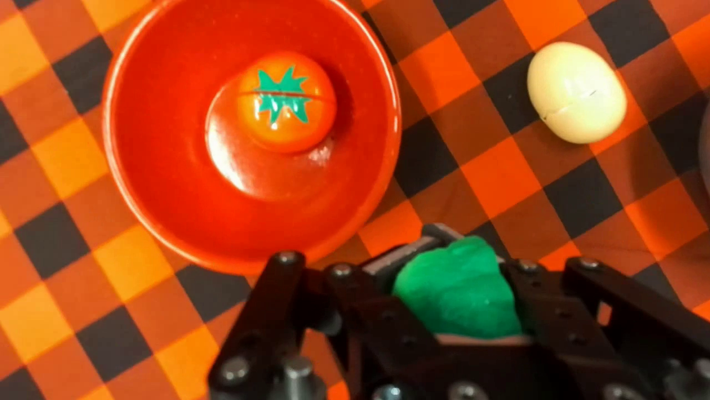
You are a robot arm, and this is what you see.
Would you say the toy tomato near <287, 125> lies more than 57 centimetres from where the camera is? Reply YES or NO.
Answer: NO
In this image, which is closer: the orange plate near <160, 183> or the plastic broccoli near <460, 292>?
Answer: The plastic broccoli, by the look of it.
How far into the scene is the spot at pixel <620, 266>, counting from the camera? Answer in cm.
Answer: The spot at pixel <620, 266> sits about 27.0 centimetres away.
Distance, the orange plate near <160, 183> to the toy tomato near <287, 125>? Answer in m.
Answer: Roughly 0.084 metres in a straight line.
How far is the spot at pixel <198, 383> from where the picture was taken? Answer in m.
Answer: 0.279 metres.
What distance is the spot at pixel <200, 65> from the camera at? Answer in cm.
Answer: Maybe 25.6 centimetres.
